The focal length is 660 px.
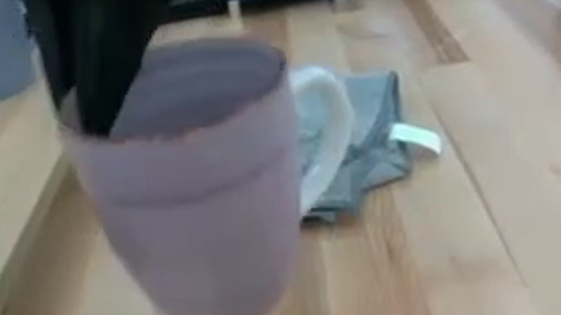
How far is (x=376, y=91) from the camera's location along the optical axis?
466 mm

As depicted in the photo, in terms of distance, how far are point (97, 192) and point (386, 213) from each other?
192 mm

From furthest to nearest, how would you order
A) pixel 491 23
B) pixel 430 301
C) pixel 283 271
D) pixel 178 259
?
pixel 491 23
pixel 430 301
pixel 283 271
pixel 178 259

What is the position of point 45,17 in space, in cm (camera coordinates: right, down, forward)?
(-9.0, -5.4, 24.7)

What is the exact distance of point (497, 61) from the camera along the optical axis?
20.78 inches

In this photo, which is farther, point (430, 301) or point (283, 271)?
point (430, 301)

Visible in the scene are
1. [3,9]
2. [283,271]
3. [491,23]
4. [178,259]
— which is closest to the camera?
[178,259]

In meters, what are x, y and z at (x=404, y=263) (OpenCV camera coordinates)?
(0.061, 0.054, 0.335)

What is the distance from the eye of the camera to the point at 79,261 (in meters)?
0.364

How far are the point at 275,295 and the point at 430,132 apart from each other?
0.220 meters

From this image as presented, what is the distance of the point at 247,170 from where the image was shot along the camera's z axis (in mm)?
221

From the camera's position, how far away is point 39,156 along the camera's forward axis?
38.7 cm

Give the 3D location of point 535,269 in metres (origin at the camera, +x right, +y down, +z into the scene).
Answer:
(0.118, 0.053, 0.322)

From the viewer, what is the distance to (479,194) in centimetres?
38.0

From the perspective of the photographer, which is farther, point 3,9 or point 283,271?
point 3,9

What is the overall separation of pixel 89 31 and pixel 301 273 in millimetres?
164

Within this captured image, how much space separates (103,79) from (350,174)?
18.1 cm

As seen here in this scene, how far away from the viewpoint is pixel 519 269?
12.72 inches

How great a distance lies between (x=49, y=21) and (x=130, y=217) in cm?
8.5

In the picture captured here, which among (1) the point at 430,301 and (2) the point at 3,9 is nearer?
(1) the point at 430,301

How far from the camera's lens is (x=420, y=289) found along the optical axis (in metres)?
0.318

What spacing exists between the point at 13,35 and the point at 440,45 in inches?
13.28

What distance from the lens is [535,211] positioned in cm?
36.2
